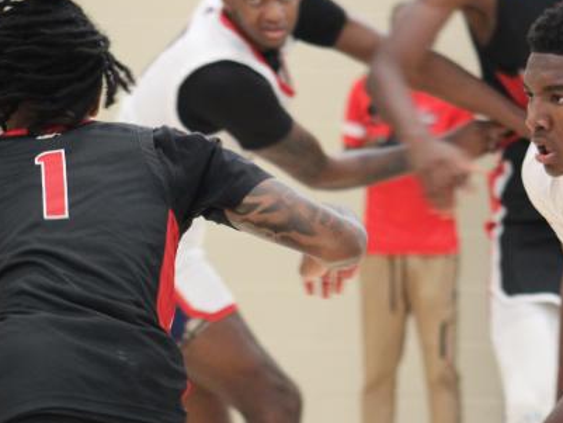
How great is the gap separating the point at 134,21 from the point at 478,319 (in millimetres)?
2399

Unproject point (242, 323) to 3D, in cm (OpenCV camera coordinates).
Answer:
(-11, 31, 1070)

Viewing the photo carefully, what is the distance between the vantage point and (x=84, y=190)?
6.72 m

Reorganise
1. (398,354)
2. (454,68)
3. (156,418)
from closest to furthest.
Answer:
(156,418) < (454,68) < (398,354)

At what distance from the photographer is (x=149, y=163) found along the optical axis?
270 inches

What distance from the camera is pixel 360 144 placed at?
1786cm

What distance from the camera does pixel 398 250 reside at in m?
17.8

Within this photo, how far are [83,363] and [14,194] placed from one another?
38 cm

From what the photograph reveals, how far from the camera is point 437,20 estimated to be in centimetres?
1103

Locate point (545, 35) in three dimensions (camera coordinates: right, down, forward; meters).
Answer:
(0.54, -0.36, 8.04)

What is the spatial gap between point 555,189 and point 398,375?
1027 centimetres

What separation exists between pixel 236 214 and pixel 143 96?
396cm

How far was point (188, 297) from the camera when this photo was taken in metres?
10.6

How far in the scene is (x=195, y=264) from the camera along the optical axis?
35.3 ft

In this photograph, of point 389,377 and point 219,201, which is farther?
point 389,377

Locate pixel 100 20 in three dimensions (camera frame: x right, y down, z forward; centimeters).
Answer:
(-89, -94, 1933)

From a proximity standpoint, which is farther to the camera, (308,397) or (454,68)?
(308,397)

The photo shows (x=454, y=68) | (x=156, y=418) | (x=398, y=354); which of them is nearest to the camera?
(x=156, y=418)

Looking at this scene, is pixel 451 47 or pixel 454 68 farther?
pixel 451 47

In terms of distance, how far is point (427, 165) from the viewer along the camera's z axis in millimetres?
9719

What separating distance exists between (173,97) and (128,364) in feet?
14.2

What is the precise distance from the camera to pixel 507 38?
11012 millimetres

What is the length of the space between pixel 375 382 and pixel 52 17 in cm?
1105
